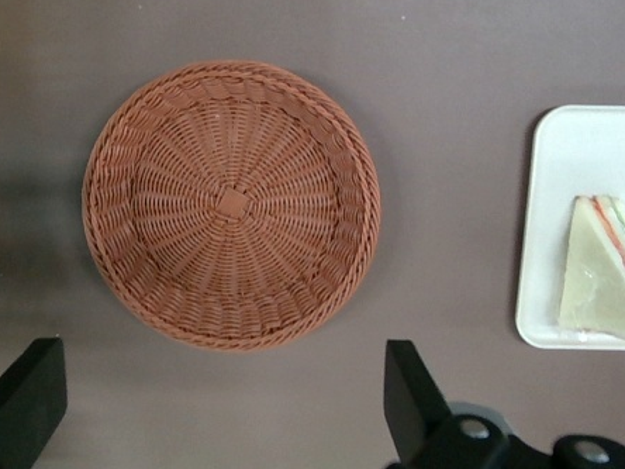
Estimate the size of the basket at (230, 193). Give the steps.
True span ≈ 28.9 cm
Edge pixels: (83, 205), (379, 205)
Apparent span = 379 − 83 = 296 px
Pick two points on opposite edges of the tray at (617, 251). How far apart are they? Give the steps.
True span ≈ 26.8 cm
Edge pixels: (616, 350), (620, 108)
Apparent span = √((620 − 616)² + (350 − 108)²) = 242 px
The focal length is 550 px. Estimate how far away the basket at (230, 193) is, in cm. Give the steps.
Depth = focal length × true span / apparent span = 550 × 28.9 / 296 = 53.7 cm
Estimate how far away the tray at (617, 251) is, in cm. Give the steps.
Depth = focal length × true span / apparent span = 550 × 26.8 / 242 = 60.9 cm
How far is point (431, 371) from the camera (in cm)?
61.7
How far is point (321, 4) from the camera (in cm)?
54.9
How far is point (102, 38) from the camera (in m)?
0.56
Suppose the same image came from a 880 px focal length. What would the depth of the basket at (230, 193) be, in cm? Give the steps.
Depth = focal length × true span / apparent span = 880 × 28.9 / 296 = 85.9 cm
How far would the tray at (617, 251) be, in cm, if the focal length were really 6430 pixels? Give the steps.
Depth = focal length × true span / apparent span = 6430 × 26.8 / 242 = 712.1 cm
